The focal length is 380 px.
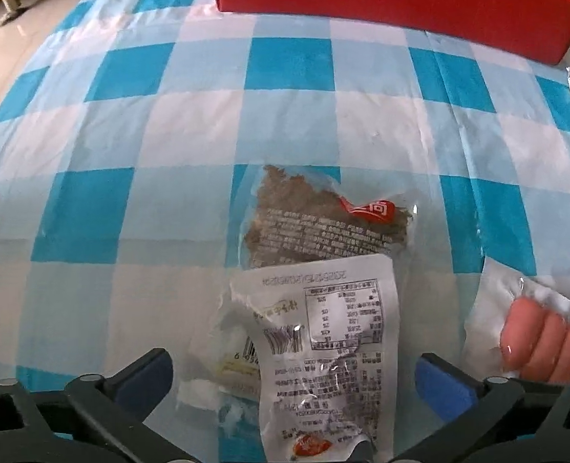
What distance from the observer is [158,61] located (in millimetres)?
238

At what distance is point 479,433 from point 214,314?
125mm

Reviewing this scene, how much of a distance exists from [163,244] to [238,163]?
0.058 metres

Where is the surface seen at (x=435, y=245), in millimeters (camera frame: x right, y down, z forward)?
(75, 6, 181)

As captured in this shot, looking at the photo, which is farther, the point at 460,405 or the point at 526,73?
the point at 526,73

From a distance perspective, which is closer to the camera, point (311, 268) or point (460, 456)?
point (460, 456)

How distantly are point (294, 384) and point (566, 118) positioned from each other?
27.4cm

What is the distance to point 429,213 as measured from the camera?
188 mm

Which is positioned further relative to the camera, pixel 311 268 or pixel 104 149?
pixel 104 149

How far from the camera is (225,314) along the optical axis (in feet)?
0.530

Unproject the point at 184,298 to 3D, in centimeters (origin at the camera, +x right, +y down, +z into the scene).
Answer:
(-4.6, 3.0, 16.9)

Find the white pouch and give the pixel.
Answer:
(328, 353)

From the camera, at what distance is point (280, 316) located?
0.146m

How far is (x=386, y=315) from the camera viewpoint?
0.469 feet

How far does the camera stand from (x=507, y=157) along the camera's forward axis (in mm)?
206

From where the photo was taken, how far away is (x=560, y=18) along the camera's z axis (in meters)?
0.203

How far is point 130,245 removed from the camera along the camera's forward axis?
0.591 feet

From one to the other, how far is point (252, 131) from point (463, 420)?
17.9 cm
